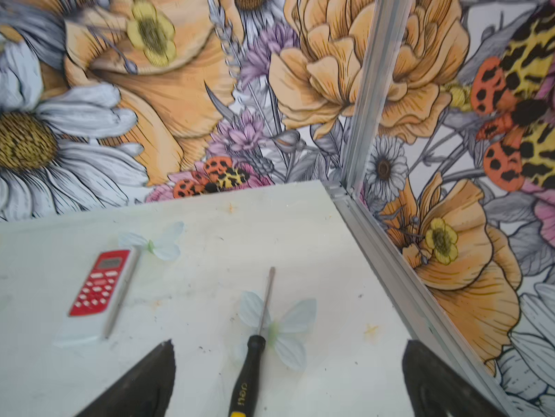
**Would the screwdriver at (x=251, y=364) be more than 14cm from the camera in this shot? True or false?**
True.

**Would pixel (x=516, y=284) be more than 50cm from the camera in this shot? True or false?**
False.

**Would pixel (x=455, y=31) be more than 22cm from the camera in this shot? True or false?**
True.

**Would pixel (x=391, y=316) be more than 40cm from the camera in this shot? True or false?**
False.

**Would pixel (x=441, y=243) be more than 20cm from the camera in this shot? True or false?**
True.

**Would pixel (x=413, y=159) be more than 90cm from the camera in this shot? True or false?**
False.

